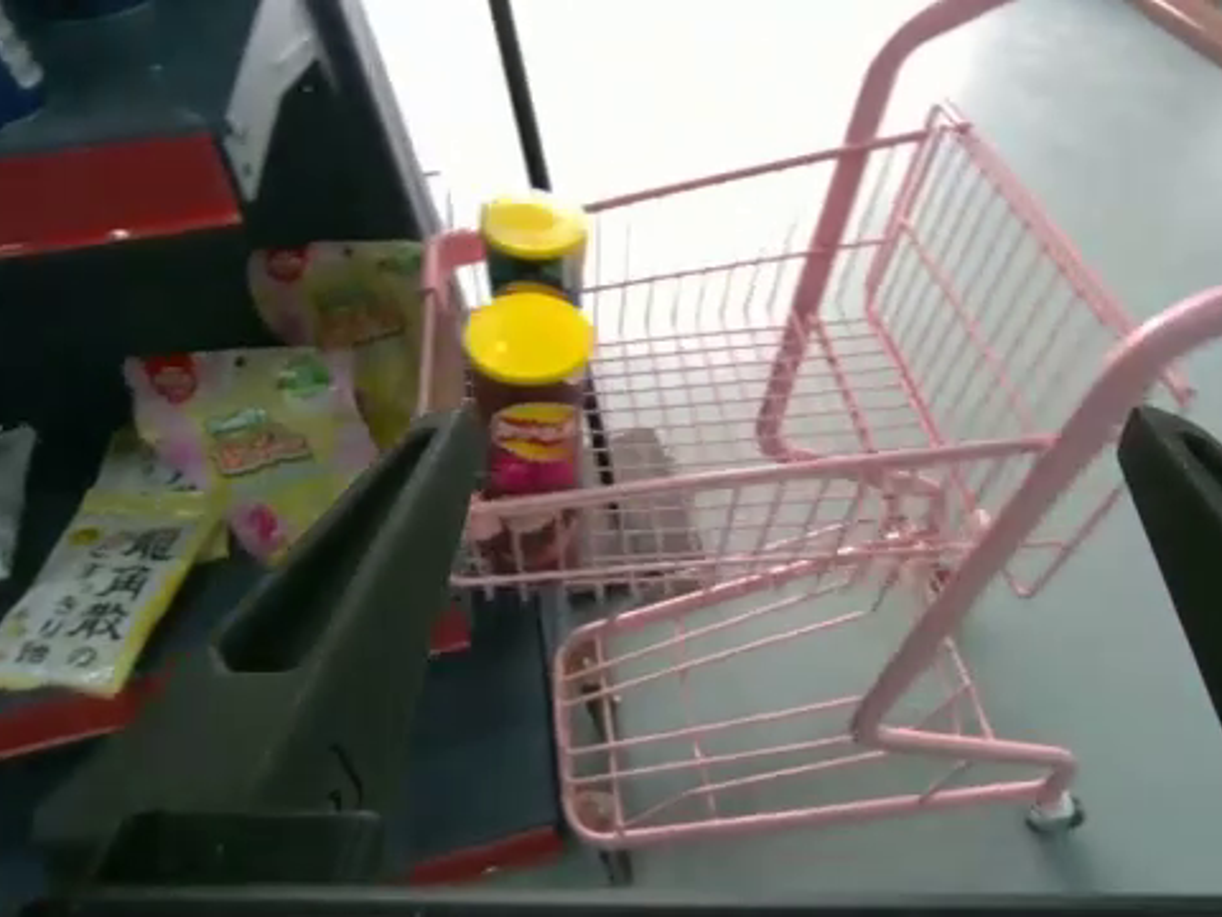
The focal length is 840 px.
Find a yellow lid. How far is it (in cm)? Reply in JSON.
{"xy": [528, 332], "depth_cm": 44.7}
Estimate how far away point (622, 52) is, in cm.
268.6
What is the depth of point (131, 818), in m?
0.06
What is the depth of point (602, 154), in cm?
232.1
